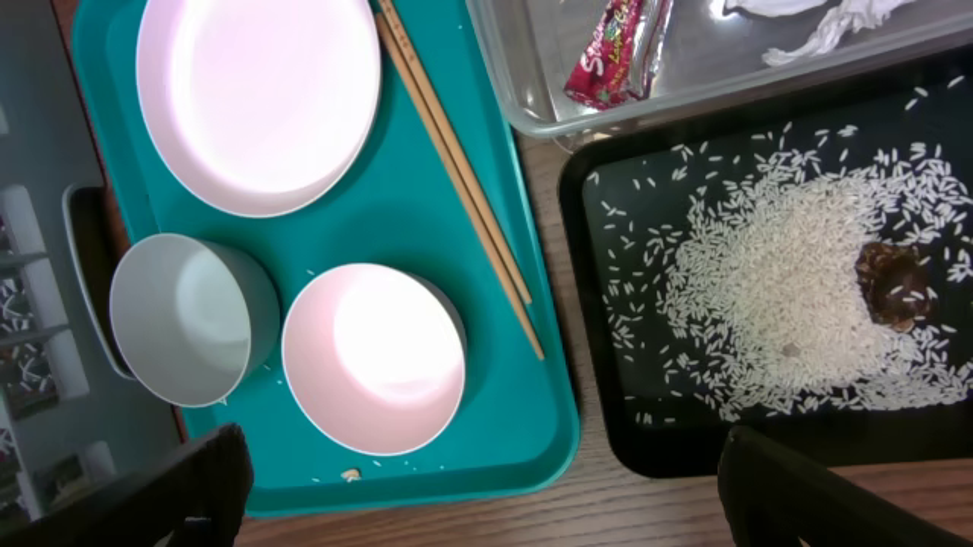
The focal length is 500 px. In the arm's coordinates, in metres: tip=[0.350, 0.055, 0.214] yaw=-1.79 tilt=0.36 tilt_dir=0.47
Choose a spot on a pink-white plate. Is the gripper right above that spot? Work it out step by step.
Pink-white plate: pixel (259, 69)
Spot straight below the gripper: (566, 277)
Gap right in the image ≈ -0.211 m
Gap up in the image ≈ 0.134 m
Image right, in the arm's axes = (cos(yaw), sin(yaw)) = (cos(-1.79), sin(-1.79)) = (-0.217, -0.976)
Image up, in the arm's axes = (-sin(yaw), cos(yaw)) = (0.976, -0.217)
Move = gap right × image right + gap up × image up = -0.211 × (-0.217, -0.976) + 0.134 × (0.976, -0.217) = (0.177, 0.177) m
Goal = tip + move = (0.350, 0.055) + (0.177, 0.177) = (0.527, 0.232) m
Distance to move = √(0.177² + 0.177²) = 0.250 m
Lined up (within 0.02 m)? 0.250 ≥ 0.02, so no
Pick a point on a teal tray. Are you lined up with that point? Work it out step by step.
Teal tray: pixel (386, 219)
Spot straight below the gripper: (566, 277)
Gap right in the image ≈ -0.119 m
Gap up in the image ≈ 0.033 m
Image right, in the arm's axes = (cos(yaw), sin(yaw)) = (cos(-1.79), sin(-1.79)) = (-0.217, -0.976)
Image up, in the arm's axes = (-sin(yaw), cos(yaw)) = (0.976, -0.217)
Move = gap right × image right + gap up × image up = -0.119 × (-0.217, -0.976) + 0.033 × (0.976, -0.217) = (0.058, 0.109) m
Goal = tip + move = (0.350, 0.055) + (0.058, 0.109) = (0.408, 0.164) m
Distance to move = √(0.058² + 0.109²) = 0.123 m
Lined up (within 0.02 m)? 0.123 ≥ 0.02, so no
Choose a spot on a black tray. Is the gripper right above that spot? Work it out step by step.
Black tray: pixel (846, 438)
Spot straight below the gripper: (566, 277)
Gap right in the image ≈ 0.156 m
Gap up in the image ≈ -0.082 m
Image right, in the arm's axes = (cos(yaw), sin(yaw)) = (cos(-1.79), sin(-1.79)) = (-0.217, -0.976)
Image up, in the arm's axes = (-sin(yaw), cos(yaw)) = (0.976, -0.217)
Move = gap right × image right + gap up × image up = 0.156 × (-0.217, -0.976) + (-0.082) × (0.976, -0.217) = (-0.114, -0.134) m
Goal = tip + move = (0.350, 0.055) + (-0.114, -0.134) = (0.236, -0.079) m
Distance to move = √((-0.114)² + (-0.134)²) = 0.176 m
Lined up (within 0.02 m)? 0.176 ≥ 0.02, so no
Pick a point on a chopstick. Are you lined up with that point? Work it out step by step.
Chopstick: pixel (386, 37)
Spot straight below the gripper: (566, 277)
Gap right in the image ≈ -0.113 m
Gap up in the image ≈ 0.146 m
Image right, in the arm's axes = (cos(yaw), sin(yaw)) = (cos(-1.79), sin(-1.79)) = (-0.217, -0.976)
Image up, in the arm's axes = (-sin(yaw), cos(yaw)) = (0.976, -0.217)
Move = gap right × image right + gap up × image up = -0.113 × (-0.217, -0.976) + 0.146 × (0.976, -0.217) = (0.167, 0.079) m
Goal = tip + move = (0.350, 0.055) + (0.167, 0.079) = (0.517, 0.134) m
Distance to move = √(0.167² + 0.079²) = 0.185 m
Lined up (within 0.02 m)? 0.185 ≥ 0.02, so no
